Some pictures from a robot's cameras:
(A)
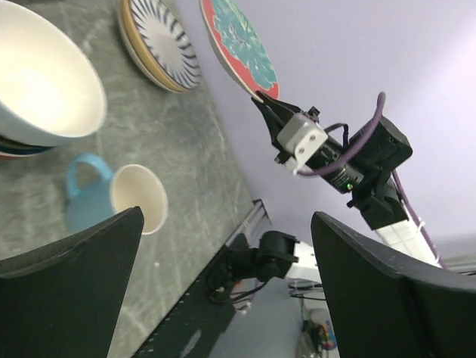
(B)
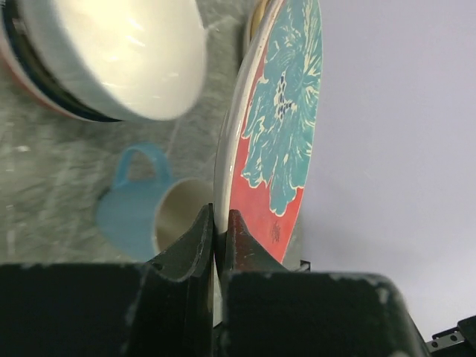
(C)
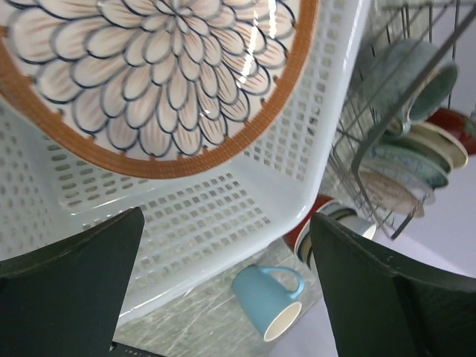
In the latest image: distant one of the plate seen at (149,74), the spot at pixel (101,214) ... the spot at pixel (101,214)
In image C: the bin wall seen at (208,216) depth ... 29.2 cm
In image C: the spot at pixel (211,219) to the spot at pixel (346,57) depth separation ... 6.4 cm
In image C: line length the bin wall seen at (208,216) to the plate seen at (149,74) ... 15.0 cm
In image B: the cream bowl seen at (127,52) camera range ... 17.4 cm
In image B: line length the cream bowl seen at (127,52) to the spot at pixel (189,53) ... 5.5 cm
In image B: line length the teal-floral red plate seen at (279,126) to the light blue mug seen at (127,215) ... 14.3 cm
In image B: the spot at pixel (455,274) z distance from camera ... 59.3 cm
